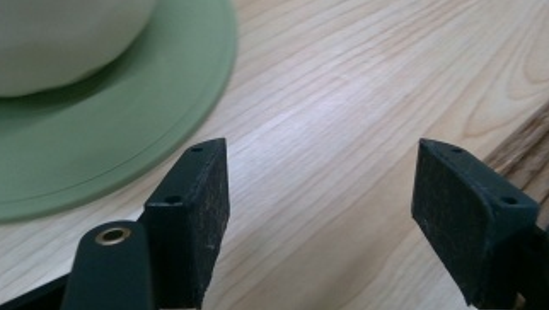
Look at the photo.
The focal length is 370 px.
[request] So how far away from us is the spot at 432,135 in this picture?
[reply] Its depth is about 14.2 centimeters.
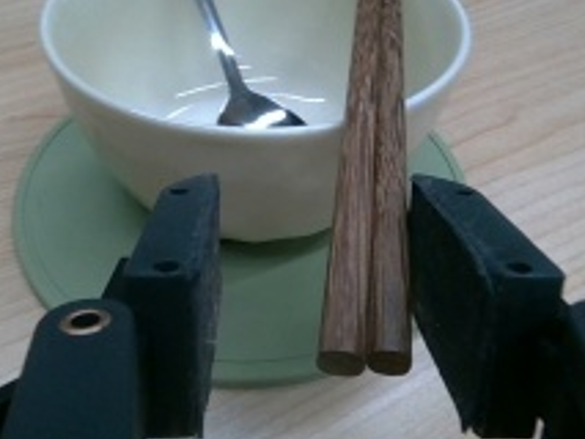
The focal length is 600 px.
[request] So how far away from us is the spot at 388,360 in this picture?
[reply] Its depth is about 8.2 centimeters.
